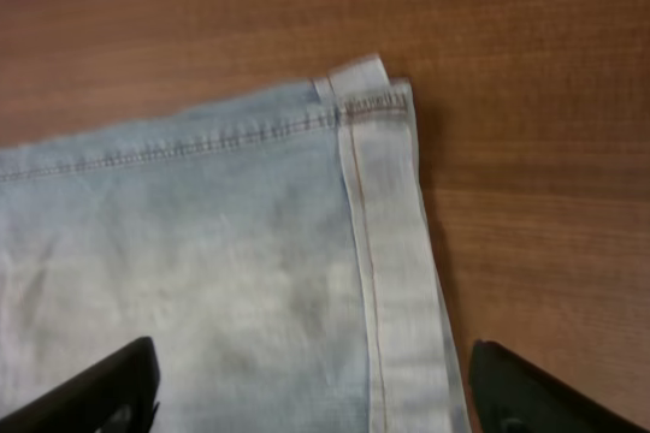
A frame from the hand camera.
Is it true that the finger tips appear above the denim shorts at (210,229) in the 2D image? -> no
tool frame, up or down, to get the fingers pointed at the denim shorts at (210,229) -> down
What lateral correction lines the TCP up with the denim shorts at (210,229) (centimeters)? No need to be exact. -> 7 cm to the left
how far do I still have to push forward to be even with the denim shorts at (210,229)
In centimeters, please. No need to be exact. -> 13 cm
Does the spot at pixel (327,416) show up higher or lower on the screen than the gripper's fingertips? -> lower
